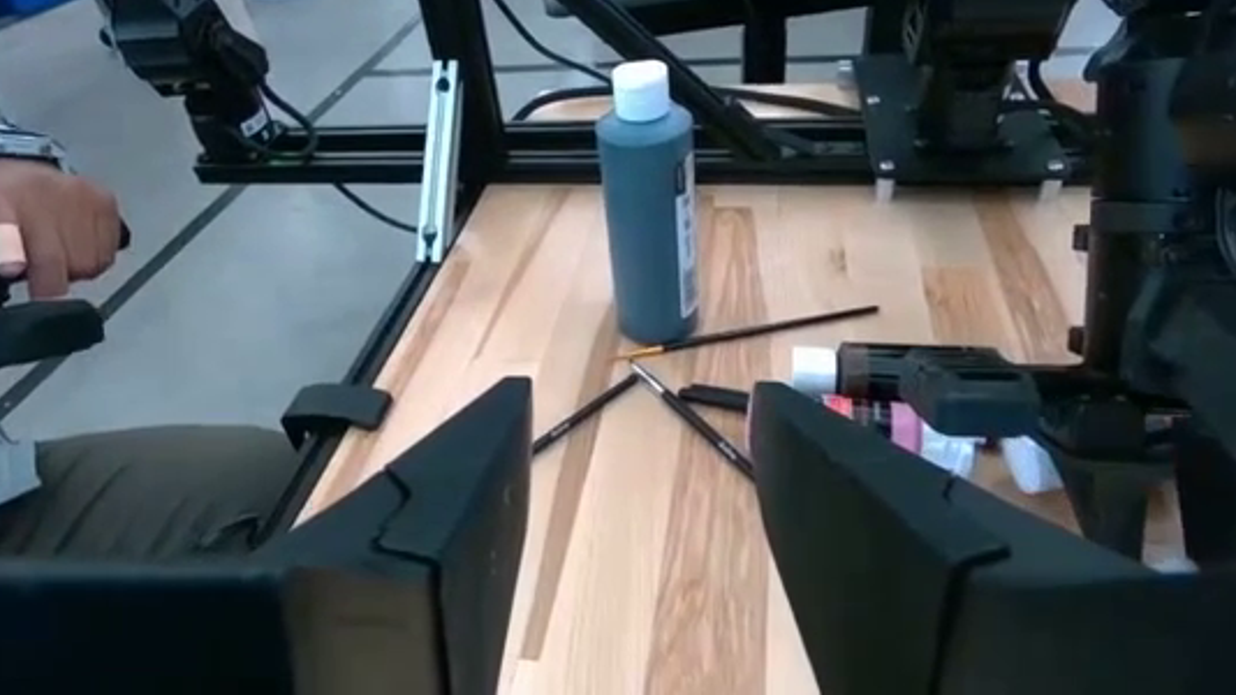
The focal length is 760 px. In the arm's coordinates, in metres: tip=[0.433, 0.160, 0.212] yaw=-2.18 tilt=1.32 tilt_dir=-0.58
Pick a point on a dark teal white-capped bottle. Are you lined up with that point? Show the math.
Dark teal white-capped bottle: at (646, 200)
Where the gripper would land, going straight down: below the picture
Gap right in the picture ≈ 0.013 m
Gap up in the picture ≈ 0.260 m
Picture right, in the arm's axes = (cos(yaw), sin(yaw)) = (cos(-2.18), sin(-2.18)) = (-0.572, -0.820)
Picture up, in the arm's axes = (-sin(yaw), cos(yaw)) = (0.820, -0.572)
Move = gap right * picture right + gap up * picture up = 0.013 * (-0.572, -0.820) + 0.260 * (0.820, -0.572) = (0.206, -0.159) m
Target = tip + move = (0.433, 0.160) + (0.206, -0.159) = (0.639, 0.001) m
Distance to move = sqrt(0.206^2 + (-0.159)^2) = 0.260 m
Lined up (within 0.02 m)? 0.260 >= 0.02, so no
